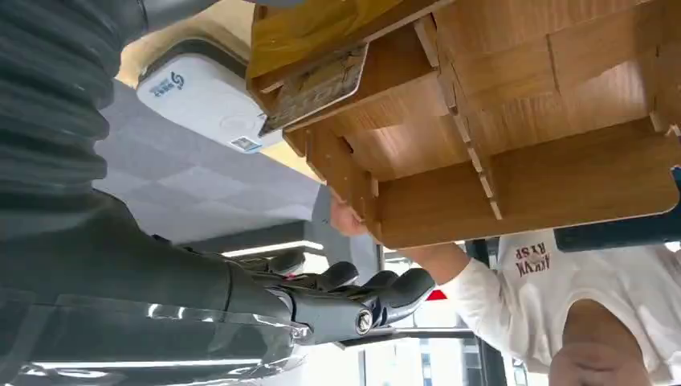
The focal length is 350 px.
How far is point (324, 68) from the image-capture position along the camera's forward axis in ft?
0.631

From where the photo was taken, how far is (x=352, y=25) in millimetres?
193

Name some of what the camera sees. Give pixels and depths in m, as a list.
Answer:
- card (316, 88): 0.181 m

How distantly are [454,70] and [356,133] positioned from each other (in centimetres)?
9.6

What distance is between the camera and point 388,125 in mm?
268

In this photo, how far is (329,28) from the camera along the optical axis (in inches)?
7.89

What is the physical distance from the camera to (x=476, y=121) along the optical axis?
260mm

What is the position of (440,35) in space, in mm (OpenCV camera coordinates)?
(56, -89, 193)

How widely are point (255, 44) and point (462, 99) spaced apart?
135 mm

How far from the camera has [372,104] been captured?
0.248m

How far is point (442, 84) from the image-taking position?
19.3 centimetres

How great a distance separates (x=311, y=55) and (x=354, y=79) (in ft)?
0.176

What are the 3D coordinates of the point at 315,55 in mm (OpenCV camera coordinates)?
(-15, -81, 202)

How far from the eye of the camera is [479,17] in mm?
187

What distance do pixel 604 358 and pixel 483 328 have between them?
0.750 feet
